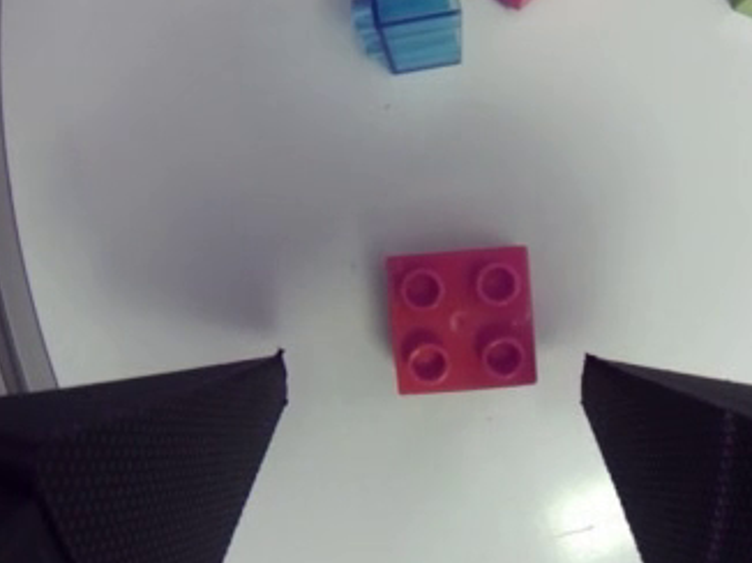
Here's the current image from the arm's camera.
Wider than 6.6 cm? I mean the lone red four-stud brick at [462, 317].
No
